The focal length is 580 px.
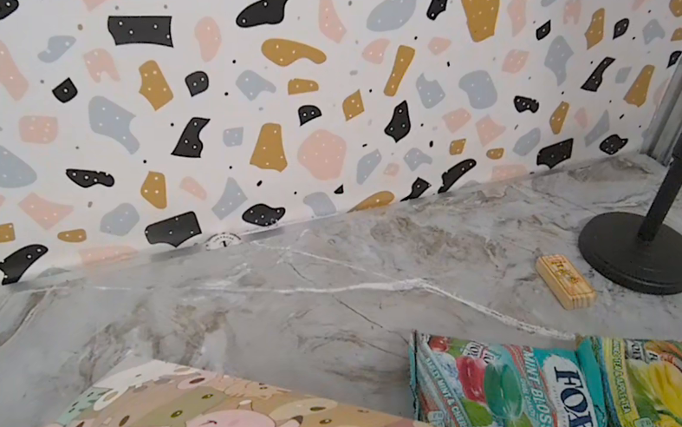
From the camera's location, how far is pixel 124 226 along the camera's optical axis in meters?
0.578

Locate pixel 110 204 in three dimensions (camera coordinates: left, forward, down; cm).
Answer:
(22.8, 55.9, -0.6)

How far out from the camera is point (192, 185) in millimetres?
589

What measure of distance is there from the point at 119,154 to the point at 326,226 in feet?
0.735

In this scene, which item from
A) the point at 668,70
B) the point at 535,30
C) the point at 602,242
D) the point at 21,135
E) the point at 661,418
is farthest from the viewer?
the point at 668,70

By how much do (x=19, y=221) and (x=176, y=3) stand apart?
23.7 centimetres

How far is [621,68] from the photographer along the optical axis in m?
0.767

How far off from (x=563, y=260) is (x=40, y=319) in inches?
20.09

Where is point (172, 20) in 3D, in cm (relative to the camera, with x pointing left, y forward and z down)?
(14.5, 50.3, -14.9)

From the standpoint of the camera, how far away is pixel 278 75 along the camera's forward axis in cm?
57.3

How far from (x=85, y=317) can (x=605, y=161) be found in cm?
66.1

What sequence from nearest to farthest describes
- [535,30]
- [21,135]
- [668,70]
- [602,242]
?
[21,135] → [602,242] → [535,30] → [668,70]

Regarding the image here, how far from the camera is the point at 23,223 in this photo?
528 mm

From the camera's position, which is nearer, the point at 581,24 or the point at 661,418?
the point at 661,418

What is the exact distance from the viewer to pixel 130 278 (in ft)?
1.797

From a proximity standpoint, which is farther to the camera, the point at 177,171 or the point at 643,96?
the point at 643,96

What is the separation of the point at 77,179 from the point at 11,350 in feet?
0.513

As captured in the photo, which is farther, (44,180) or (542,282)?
(542,282)

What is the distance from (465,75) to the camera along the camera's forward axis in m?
0.671

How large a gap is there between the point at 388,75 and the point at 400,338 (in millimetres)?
260

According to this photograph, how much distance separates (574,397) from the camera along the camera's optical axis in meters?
0.450

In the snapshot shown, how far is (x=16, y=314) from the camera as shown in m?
0.494

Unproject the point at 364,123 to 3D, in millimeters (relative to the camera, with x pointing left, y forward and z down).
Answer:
(-22, 645, -86)
